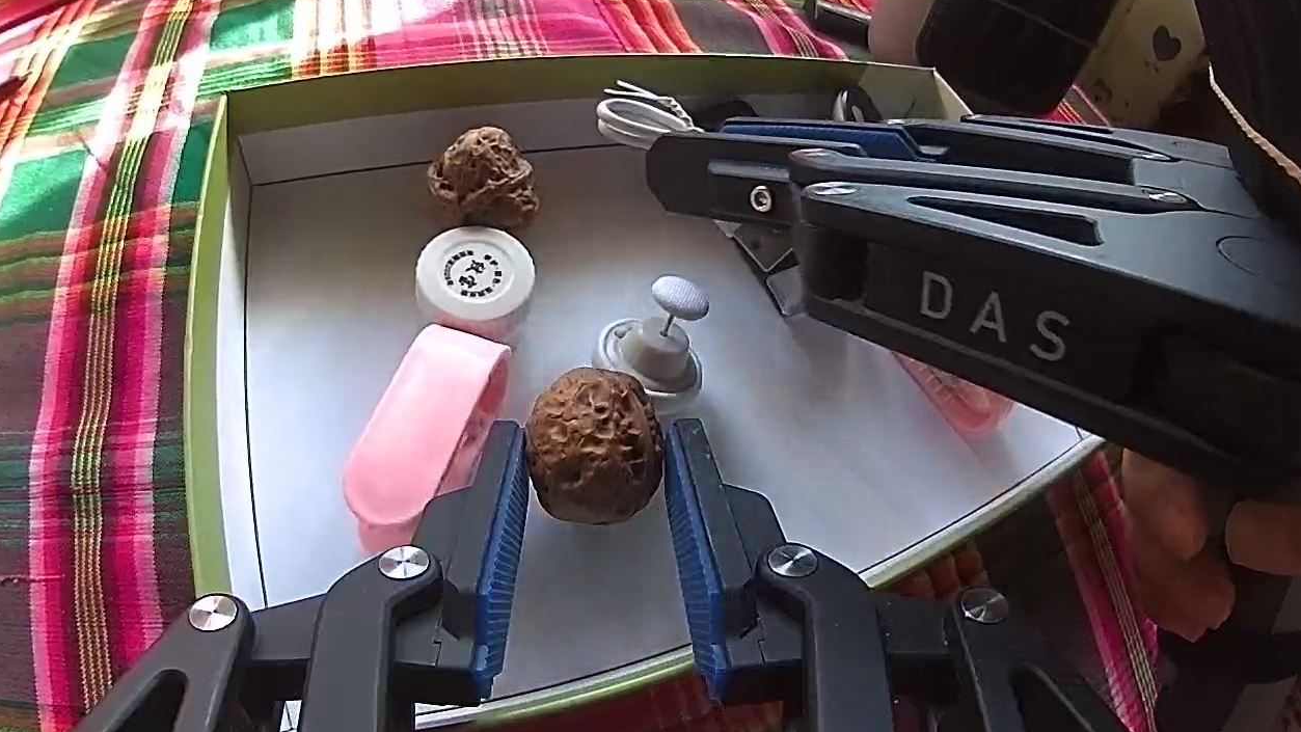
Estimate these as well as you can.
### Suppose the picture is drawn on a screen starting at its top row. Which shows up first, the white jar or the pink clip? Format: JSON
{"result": "the white jar"}

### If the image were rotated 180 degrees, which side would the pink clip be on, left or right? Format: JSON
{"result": "right"}

